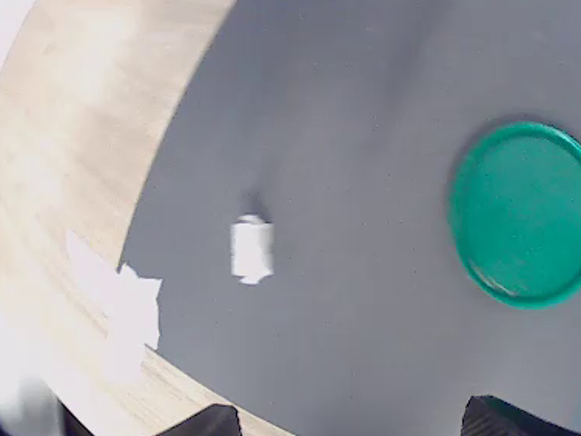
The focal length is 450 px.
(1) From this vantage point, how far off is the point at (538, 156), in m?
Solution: Approximately 0.179 meters.
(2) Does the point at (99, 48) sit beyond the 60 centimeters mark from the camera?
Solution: no
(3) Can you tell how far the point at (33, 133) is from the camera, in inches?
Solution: Close to 10.3 inches.
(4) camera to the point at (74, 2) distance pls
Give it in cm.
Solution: Roughly 26.6 centimeters.
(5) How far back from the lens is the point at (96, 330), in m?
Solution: Around 0.235 meters.
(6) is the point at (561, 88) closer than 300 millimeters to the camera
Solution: yes
